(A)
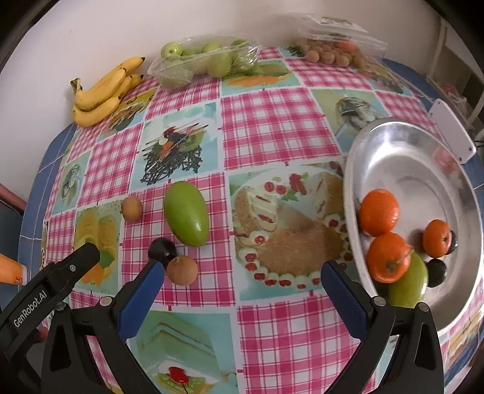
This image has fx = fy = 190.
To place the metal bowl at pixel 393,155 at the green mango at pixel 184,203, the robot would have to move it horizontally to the left in the image.
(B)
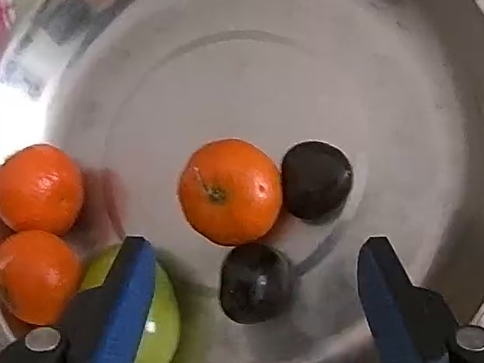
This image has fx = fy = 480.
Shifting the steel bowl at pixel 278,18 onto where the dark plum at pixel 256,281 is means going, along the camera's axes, 0.01 meters to the left, 0.10 meters down and 0.06 meters back.
